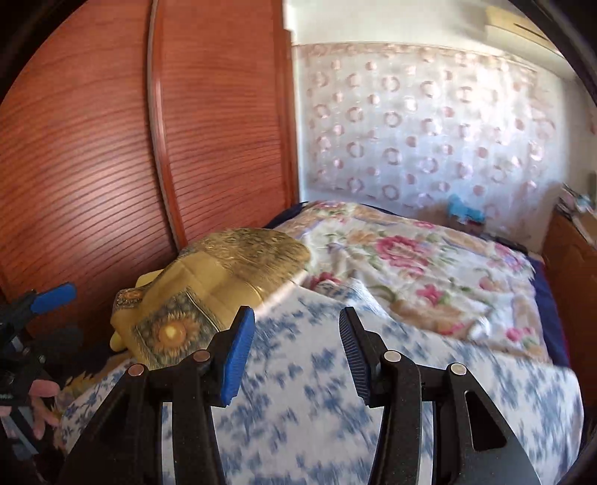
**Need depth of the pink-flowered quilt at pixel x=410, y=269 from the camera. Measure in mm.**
838mm.

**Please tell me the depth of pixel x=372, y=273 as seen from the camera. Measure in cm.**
81.4cm.

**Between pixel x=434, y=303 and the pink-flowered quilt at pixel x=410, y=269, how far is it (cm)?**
19.7cm.

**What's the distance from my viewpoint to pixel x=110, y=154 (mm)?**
477mm.

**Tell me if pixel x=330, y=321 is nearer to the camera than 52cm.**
Yes.

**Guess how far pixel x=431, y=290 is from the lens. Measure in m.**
0.724m.

